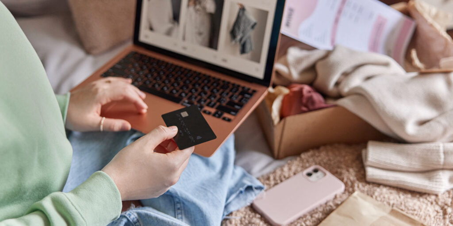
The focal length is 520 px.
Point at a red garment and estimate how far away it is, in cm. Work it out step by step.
Position in the image: (301, 100)
Endpoints: (282, 103), (333, 105)
Size in pixels = sqrt((333 - 282)^2 + (105 - 103)^2) = 51 px
Real size: about 9.6 cm
Depth = focal length * real size / size in pixels = 520 * 9.6 / 51 = 97.9 cm
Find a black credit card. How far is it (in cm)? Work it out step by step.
Position in the image: (189, 127)
Endpoints: (167, 113), (209, 140)
Size in pixels = sqrt((209 - 167)^2 + (140 - 113)^2) = 50 px
Real size: about 7.4 cm
Depth = focal length * real size / size in pixels = 520 * 7.4 / 50 = 77.0 cm
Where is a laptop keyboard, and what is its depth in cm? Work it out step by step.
Position in the image: (182, 86)
Endpoints: (114, 65), (246, 103)
Size in pixels = sqrt((246 - 114)^2 + (103 - 65)^2) = 137 px
Real size: about 25.3 cm
Depth = focal length * real size / size in pixels = 520 * 25.3 / 137 = 96.0 cm
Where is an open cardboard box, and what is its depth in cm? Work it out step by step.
Position in the image: (314, 130)
Endpoints: (263, 131), (387, 136)
Size in pixels = sqrt((387 - 263)^2 + (136 - 131)^2) = 124 px
Real size: about 23.0 cm
Depth = focal length * real size / size in pixels = 520 * 23.0 / 124 = 96.5 cm
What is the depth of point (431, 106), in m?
0.92
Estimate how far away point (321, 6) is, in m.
1.13
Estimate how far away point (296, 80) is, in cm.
104.3
